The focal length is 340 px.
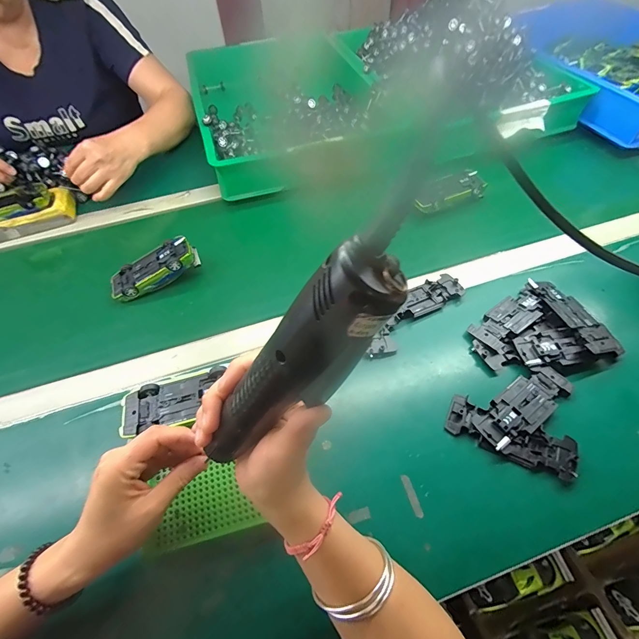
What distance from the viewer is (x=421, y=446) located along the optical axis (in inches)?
14.50

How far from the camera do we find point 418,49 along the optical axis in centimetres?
69.0

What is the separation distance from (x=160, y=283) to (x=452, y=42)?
701mm

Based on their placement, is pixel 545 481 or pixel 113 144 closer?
pixel 545 481

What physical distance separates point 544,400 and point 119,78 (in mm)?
976

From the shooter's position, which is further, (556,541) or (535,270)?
(535,270)

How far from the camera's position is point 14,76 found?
0.699 meters

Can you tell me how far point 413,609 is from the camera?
23.9 centimetres

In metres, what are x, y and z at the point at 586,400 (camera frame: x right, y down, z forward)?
(0.302, 0.092, 0.383)

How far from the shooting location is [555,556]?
0.441 m

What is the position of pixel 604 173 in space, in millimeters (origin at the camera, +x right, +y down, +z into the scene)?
(580, -297, 688)

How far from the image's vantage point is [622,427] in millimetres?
369

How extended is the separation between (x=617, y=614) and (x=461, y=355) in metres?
0.341

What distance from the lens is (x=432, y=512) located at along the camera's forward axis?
1.096ft

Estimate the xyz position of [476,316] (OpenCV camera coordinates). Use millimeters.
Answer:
(214, -4, 461)

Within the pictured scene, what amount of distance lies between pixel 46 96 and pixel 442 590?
113.1 cm

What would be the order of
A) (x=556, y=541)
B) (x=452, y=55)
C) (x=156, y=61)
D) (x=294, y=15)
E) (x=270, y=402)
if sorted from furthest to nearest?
1. (x=294, y=15)
2. (x=156, y=61)
3. (x=452, y=55)
4. (x=556, y=541)
5. (x=270, y=402)

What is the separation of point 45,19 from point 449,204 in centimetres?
84.5

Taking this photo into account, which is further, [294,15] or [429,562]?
[294,15]

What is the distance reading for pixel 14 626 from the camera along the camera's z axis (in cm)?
24.6

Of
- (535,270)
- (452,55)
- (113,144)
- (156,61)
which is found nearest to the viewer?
(535,270)

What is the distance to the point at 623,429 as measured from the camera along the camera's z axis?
0.367 meters

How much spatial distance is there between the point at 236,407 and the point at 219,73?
0.950 m
